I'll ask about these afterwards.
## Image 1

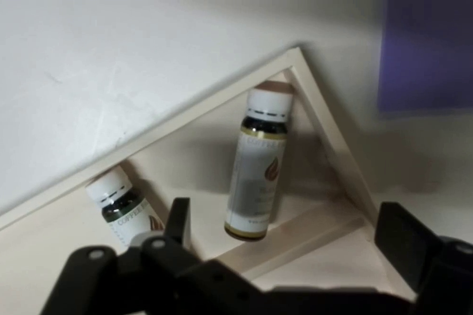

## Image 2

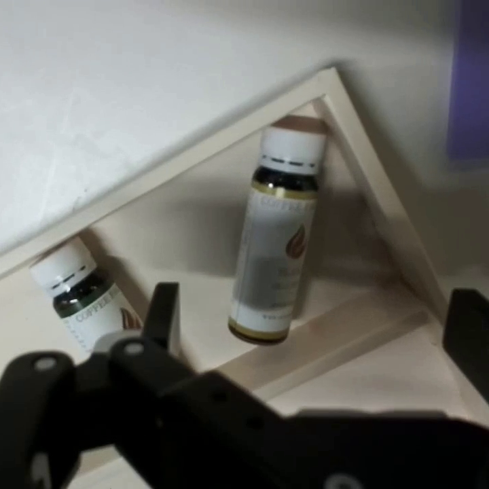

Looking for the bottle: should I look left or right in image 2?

Left.

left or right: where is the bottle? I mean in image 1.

Left.

